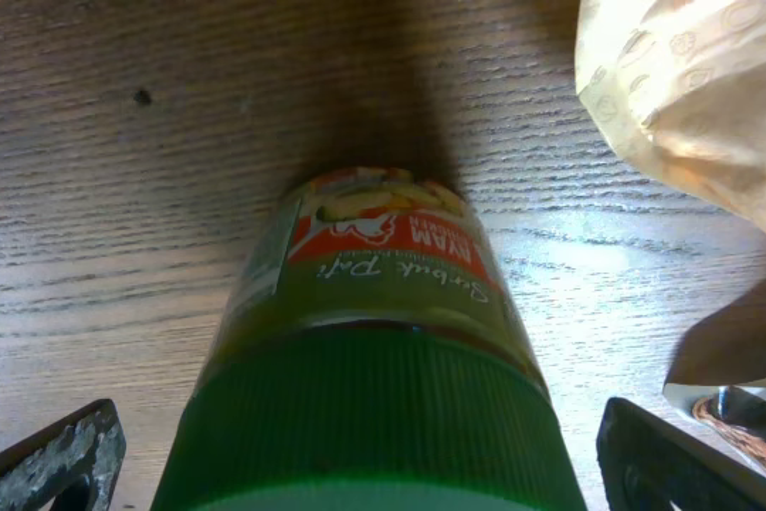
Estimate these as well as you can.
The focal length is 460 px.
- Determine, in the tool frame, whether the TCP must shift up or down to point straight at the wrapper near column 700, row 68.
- Up.
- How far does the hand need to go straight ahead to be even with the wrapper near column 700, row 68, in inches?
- 0.7 in.
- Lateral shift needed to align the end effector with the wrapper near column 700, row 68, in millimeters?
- 61 mm to the right.
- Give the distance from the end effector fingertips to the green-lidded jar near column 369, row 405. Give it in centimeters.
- 4.4 cm.
